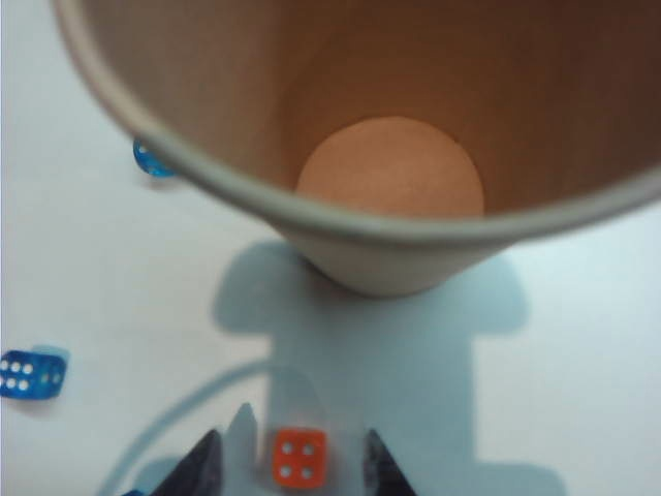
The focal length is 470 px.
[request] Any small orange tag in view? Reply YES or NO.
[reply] NO
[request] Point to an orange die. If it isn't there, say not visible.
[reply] (300, 457)
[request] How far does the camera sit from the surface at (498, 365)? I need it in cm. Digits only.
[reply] 12.1
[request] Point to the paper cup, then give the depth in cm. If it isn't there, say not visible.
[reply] (382, 222), 3.7 centimeters
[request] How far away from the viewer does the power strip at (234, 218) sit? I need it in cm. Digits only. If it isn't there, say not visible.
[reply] not visible
